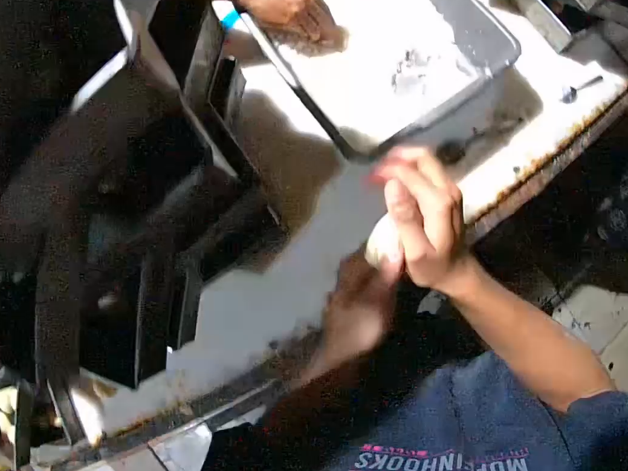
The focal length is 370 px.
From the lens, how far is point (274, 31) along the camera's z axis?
52.5 cm

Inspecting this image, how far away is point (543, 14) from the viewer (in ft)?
1.653

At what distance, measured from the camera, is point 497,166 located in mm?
534

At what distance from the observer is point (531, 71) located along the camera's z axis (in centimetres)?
53.5

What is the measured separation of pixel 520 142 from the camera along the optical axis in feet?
1.747

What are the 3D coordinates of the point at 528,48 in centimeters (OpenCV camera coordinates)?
(39.5, -33.8, 53.9)

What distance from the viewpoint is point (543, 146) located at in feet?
1.714

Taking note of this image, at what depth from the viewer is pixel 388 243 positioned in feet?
0.976

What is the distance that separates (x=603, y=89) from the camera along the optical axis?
50.3cm

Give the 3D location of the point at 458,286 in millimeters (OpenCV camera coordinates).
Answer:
(128, 49, 313)

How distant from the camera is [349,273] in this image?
0.319 meters

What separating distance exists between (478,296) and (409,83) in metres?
0.389

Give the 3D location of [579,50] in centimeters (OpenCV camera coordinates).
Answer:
(50.1, -33.7, 50.5)
